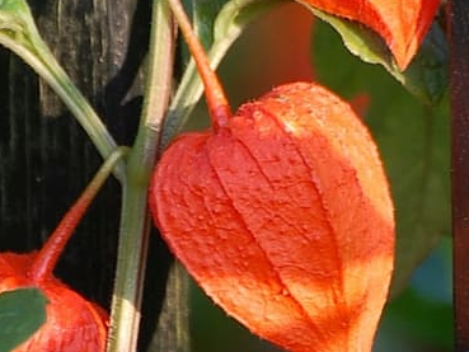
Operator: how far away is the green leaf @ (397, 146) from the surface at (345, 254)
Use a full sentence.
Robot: The segment joining the surface at (345, 254) and the green leaf @ (397, 146) has a length of 7.5 centimeters.
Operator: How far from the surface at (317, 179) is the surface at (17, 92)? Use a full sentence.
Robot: The estimated distance from the surface at (317, 179) to the surface at (17, 92) is 7.7 centimeters.
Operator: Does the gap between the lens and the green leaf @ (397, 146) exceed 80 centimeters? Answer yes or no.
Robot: No
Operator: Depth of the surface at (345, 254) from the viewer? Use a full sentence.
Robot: The camera's distance to the surface at (345, 254) comes out to 42.1 centimeters.
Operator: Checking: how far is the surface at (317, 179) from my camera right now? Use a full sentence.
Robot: Looking through the camera, the surface at (317, 179) is about 41.7 centimeters away.
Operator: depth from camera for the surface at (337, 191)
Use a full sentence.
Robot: From the lens, the surface at (337, 191) is about 41.8 centimeters away.
